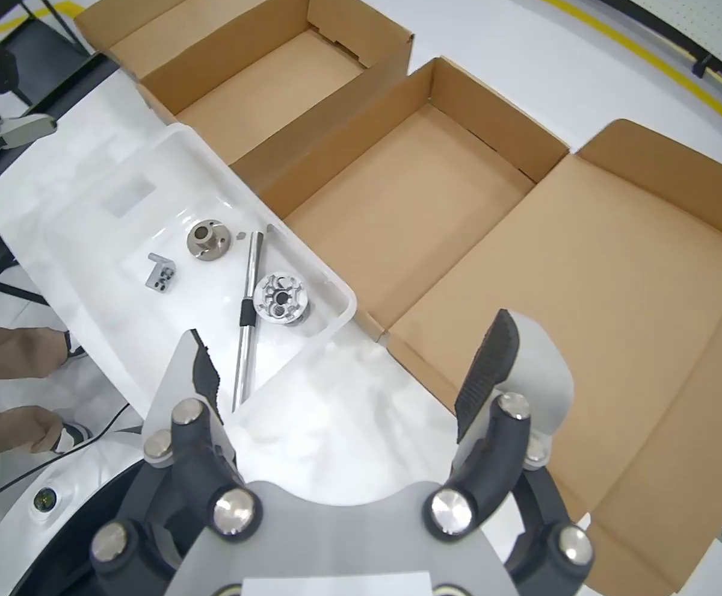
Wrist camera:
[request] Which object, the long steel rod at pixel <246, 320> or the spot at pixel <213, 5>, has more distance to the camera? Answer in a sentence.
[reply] Of the long steel rod at pixel <246, 320> and the spot at pixel <213, 5>, the more distant from the viewpoint is the spot at pixel <213, 5>.
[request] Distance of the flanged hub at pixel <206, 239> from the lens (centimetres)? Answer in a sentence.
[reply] Along the camera's viewing axis, the flanged hub at pixel <206, 239> is 35.4 centimetres out.
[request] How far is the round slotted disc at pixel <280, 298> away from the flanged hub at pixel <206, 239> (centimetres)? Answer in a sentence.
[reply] The segment joining the round slotted disc at pixel <280, 298> and the flanged hub at pixel <206, 239> has a length of 12.1 centimetres.
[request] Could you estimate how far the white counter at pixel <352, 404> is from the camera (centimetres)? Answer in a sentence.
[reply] The camera is separated from the white counter at pixel <352, 404> by 33.4 centimetres.
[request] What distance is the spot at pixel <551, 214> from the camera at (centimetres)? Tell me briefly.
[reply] The spot at pixel <551, 214> sits 31.0 centimetres from the camera.
